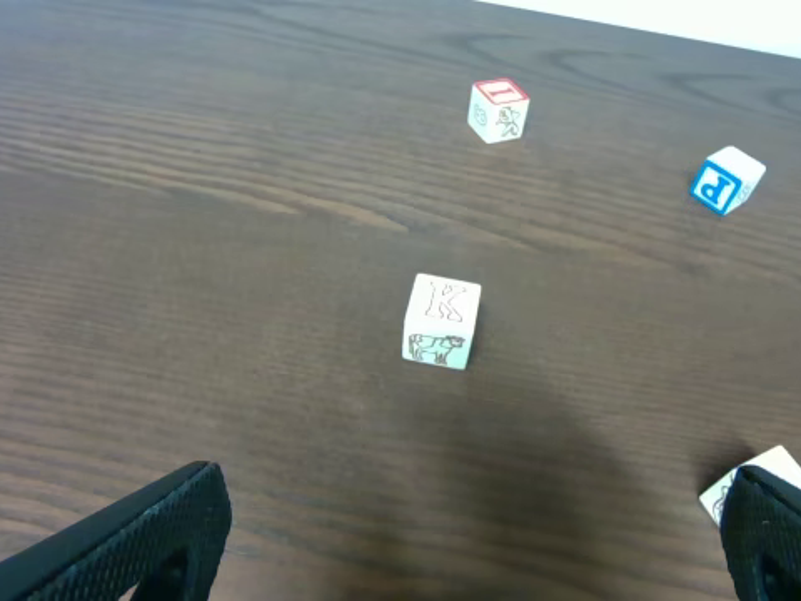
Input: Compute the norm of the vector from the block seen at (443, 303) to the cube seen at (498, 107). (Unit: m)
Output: 0.176 m
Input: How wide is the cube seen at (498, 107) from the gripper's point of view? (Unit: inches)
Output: 1.5 in
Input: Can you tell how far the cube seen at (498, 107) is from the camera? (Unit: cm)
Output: 35.7 cm
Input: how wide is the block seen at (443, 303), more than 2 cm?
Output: Yes
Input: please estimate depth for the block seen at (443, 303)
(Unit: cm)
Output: 24.0 cm
